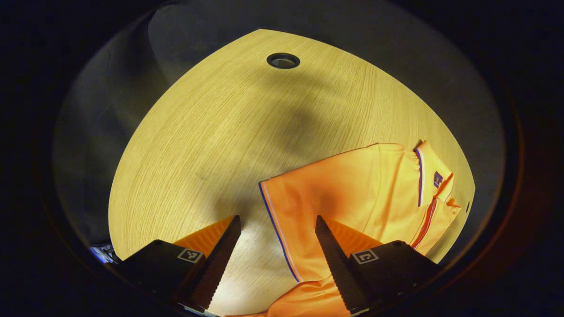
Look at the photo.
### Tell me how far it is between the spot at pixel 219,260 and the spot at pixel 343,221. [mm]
Straight line: 137 millimetres.

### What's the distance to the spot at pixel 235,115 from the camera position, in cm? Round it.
About 18 centimetres from the camera.

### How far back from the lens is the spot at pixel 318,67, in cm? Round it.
The camera is 21 centimetres from the spot at pixel 318,67.

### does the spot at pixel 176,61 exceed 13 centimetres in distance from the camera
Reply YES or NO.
YES

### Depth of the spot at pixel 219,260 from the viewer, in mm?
Close to 77 millimetres.

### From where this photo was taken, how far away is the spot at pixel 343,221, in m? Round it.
It's 0.15 metres away.

